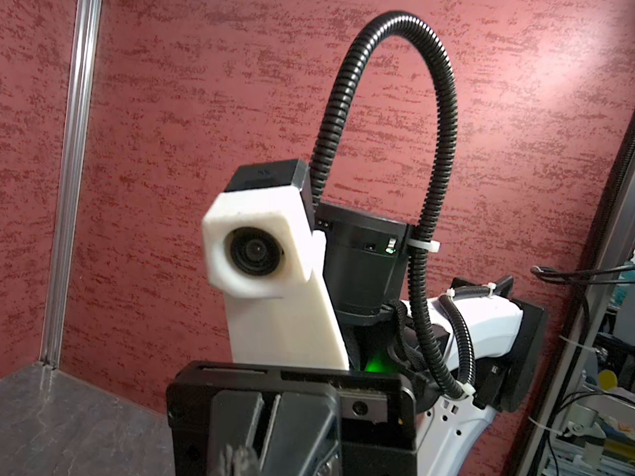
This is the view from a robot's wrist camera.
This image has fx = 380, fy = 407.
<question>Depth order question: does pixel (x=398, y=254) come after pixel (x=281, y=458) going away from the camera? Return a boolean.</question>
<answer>true</answer>
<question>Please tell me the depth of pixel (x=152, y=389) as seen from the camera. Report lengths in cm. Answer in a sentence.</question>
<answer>In this image, the depth of pixel (x=152, y=389) is roughly 82.6 cm.</answer>
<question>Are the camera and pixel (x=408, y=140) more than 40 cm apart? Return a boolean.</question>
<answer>true</answer>
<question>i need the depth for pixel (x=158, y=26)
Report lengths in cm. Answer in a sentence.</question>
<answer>In camera coordinates, pixel (x=158, y=26) has a depth of 75.2 cm.</answer>
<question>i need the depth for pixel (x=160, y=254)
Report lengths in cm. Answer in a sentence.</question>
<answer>The camera sees pixel (x=160, y=254) at a depth of 79.5 cm.</answer>
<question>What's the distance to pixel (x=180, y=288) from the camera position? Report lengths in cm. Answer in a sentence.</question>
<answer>From the viewpoint of this photo, pixel (x=180, y=288) is 79.7 cm away.</answer>
